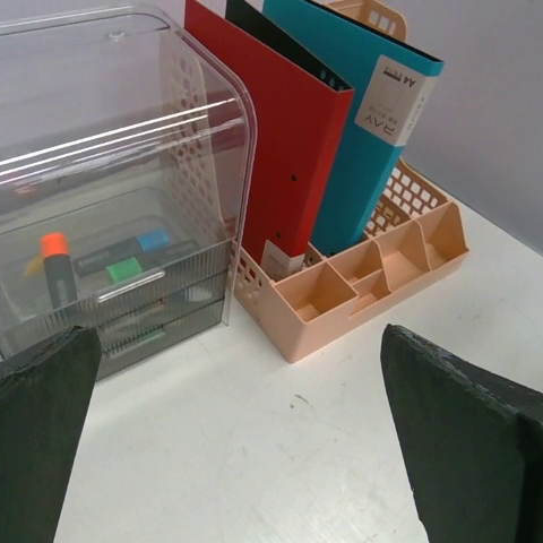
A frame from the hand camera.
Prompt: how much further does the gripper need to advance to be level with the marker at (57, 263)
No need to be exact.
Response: 18 centimeters

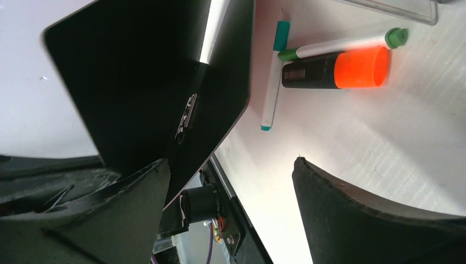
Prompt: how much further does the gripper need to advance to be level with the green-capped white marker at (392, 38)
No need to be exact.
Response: 6 centimeters

